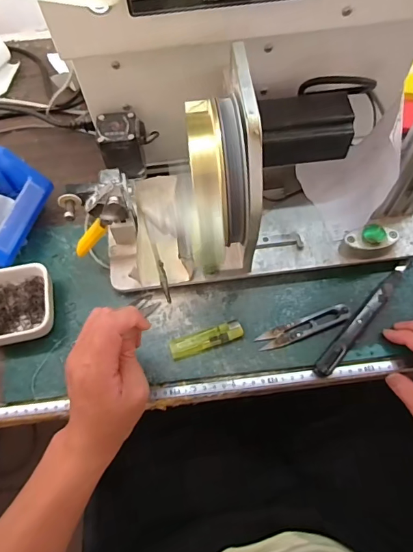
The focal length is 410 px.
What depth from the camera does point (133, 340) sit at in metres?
0.361

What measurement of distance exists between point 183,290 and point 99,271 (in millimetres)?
101

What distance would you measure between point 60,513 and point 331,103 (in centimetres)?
45.1

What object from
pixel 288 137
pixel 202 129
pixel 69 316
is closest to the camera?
pixel 202 129

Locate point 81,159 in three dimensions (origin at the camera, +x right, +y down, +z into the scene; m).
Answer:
(-0.173, -0.161, 0.573)

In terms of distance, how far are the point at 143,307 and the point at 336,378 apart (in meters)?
0.216

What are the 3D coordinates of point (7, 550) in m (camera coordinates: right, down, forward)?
(-0.162, 0.222, 0.336)

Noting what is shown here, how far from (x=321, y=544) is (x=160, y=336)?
259 millimetres

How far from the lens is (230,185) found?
30.4 cm

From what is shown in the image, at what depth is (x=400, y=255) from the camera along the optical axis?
17.99 inches

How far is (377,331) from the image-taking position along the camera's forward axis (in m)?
0.439

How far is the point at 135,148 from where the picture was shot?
1.437ft

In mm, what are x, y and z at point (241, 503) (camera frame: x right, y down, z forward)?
(40, 259, 472)

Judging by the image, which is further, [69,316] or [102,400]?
[69,316]

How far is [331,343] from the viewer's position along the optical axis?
43.0cm

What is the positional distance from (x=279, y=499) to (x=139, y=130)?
0.439 metres

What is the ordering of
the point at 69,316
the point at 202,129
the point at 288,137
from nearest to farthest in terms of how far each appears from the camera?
the point at 202,129
the point at 288,137
the point at 69,316

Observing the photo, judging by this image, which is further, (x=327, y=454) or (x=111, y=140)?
(x=327, y=454)

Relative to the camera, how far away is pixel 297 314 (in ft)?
1.485

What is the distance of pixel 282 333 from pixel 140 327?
163 mm

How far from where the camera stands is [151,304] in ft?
1.513

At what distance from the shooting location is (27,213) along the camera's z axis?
0.479 metres

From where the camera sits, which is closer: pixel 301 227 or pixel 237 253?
pixel 237 253
